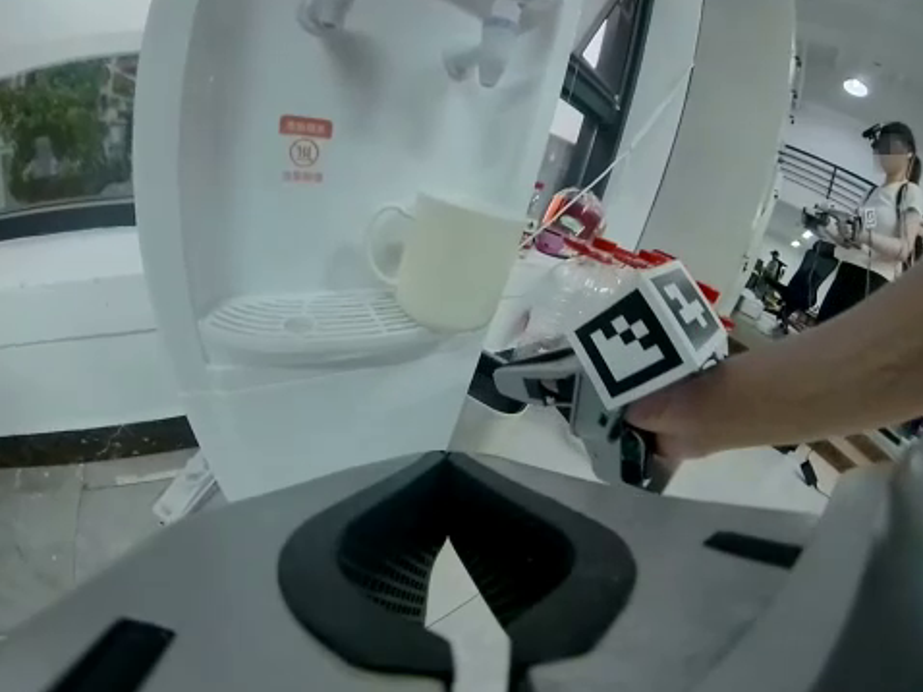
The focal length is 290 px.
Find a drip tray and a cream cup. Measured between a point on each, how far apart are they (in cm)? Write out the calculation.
Drip tray: at (302, 323), depth ≈ 18.7 cm
Cream cup: at (452, 259), depth ≈ 18.8 cm
Difference in the image plane ≈ 11.1 cm
Depth difference = 18.8 − 18.7 = 0.1 cm
Distance = √(difference in the image plane² + depth difference²) = √(11.1² + 0.1²) = 11.1 cm
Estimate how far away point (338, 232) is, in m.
0.210
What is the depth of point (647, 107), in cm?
100.8
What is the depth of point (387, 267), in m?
0.224
